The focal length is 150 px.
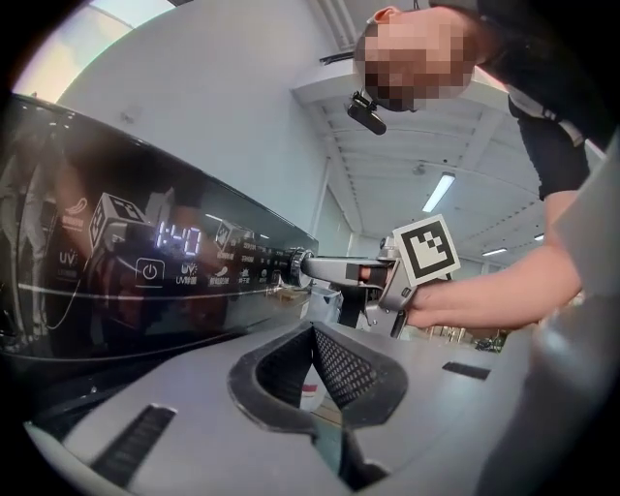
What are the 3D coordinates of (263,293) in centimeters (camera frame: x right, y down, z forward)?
(-5.4, 5.2, 16.9)

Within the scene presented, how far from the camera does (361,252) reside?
17.373ft

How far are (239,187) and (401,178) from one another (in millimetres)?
2754

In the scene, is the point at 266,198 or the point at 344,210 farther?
the point at 344,210

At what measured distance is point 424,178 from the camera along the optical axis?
2.032 meters

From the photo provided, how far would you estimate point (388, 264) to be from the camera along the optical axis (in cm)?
15.7

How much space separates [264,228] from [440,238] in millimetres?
187

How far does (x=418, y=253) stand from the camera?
4.93 inches

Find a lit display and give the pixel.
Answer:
(178, 240)

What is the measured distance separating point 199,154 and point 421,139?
243.0 centimetres

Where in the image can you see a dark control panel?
(193,282)

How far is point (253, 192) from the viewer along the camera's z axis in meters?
1.037

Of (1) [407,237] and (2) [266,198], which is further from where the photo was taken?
(2) [266,198]

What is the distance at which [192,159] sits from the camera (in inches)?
23.42

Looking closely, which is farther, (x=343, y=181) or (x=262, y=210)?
(x=343, y=181)

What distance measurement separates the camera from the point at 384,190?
286.7 centimetres

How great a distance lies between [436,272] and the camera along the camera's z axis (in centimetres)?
11.5

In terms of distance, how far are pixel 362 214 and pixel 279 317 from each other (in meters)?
4.800

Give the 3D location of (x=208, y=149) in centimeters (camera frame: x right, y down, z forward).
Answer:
(-58.3, -58.9, 65.5)
